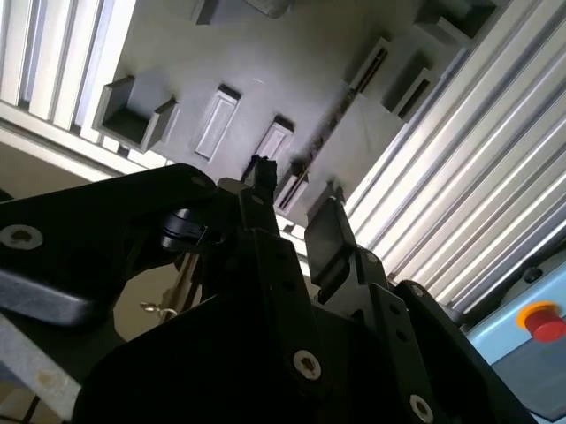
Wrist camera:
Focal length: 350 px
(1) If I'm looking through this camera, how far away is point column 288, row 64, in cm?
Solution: Approx. 24.9 cm
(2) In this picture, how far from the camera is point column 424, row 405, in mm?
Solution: Approx. 64 mm
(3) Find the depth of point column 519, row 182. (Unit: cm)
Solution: Approx. 30.1 cm
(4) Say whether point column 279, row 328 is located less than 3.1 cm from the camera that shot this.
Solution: No
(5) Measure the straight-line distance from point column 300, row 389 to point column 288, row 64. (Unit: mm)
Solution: Approx. 235 mm
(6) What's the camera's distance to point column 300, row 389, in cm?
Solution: Approx. 5.7 cm
